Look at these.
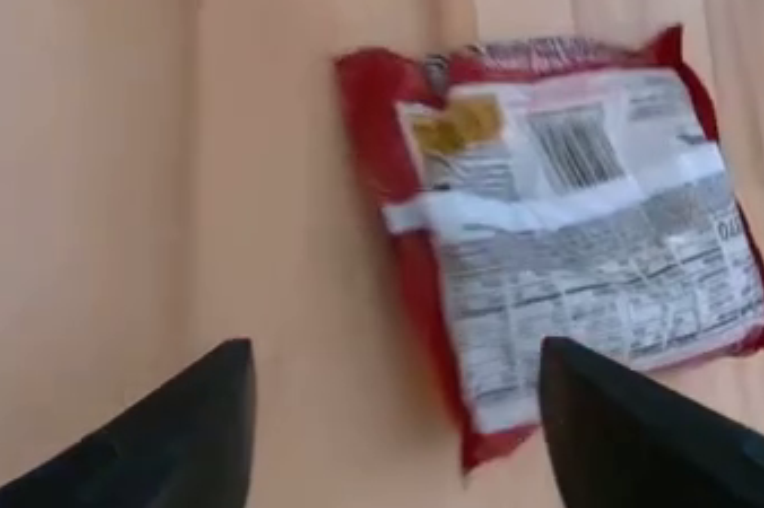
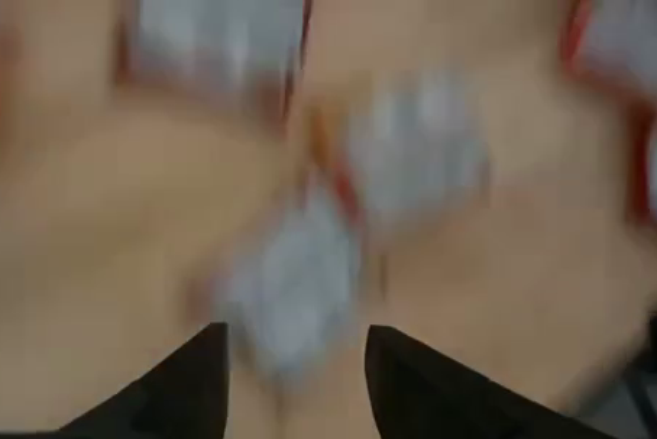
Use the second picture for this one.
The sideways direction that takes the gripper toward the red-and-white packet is left.
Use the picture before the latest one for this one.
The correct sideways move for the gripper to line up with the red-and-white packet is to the right.
